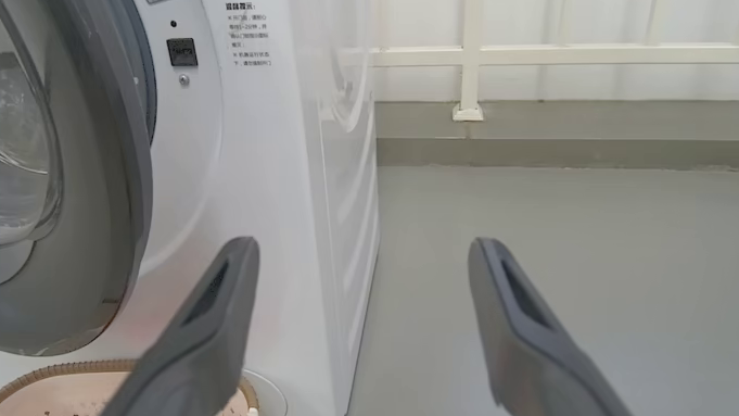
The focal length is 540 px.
Is the white railing at (x=629, y=52) less than 200 centimeters from the camera?
Yes.
I'd like to know which is nearer the camera: the low ledge at (x=686, y=141) or the spot at (x=376, y=390).
Closer: the spot at (x=376, y=390)
In this image, which is closer: the spot at (x=515, y=2) or the spot at (x=341, y=127)?
That's the spot at (x=341, y=127).
Guess how far the spot at (x=661, y=80) is from the lens. Use centimeters.
The spot at (x=661, y=80) sits about 122 centimeters away.
The spot at (x=453, y=27) and the spot at (x=161, y=277): which one is nearer to the camera?
Looks like the spot at (x=161, y=277).
distance camera the spot at (x=478, y=187)
Use centimeters.
It's 107 centimeters away.
